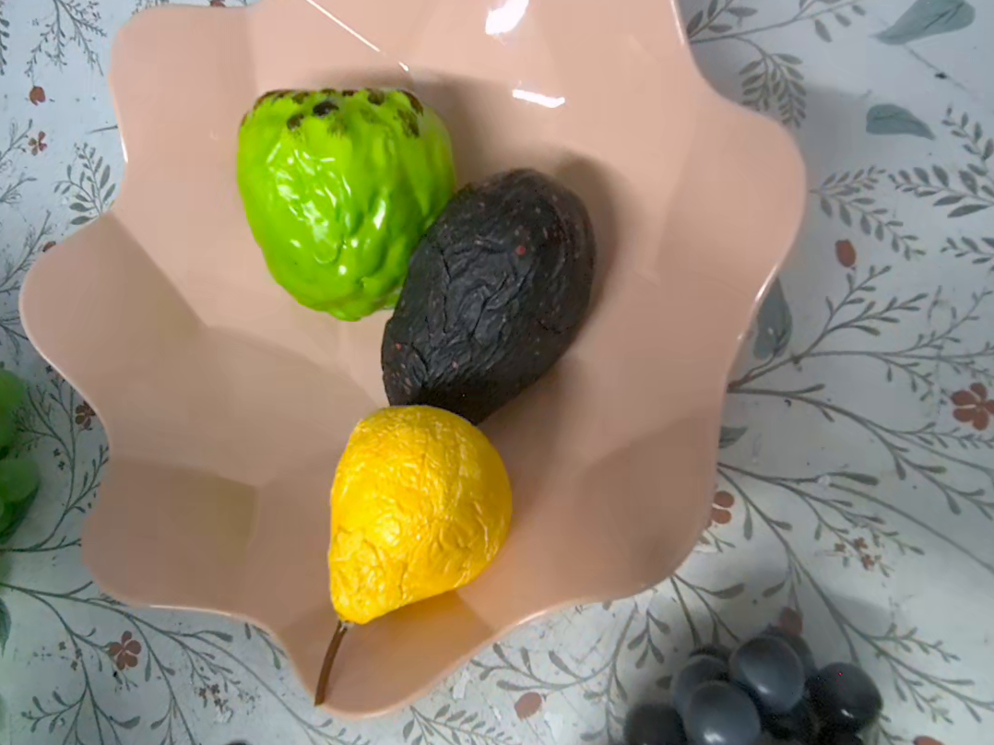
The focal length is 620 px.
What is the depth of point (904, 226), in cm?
21.8
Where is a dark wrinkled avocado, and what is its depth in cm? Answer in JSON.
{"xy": [495, 299], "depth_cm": 19.0}
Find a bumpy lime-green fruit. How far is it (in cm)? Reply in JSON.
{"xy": [348, 165], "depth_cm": 18.7}
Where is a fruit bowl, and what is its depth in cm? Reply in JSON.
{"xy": [526, 30], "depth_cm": 22.1}
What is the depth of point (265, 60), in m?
0.228
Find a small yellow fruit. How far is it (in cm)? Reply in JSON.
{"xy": [421, 483], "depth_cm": 17.3}
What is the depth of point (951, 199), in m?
0.215
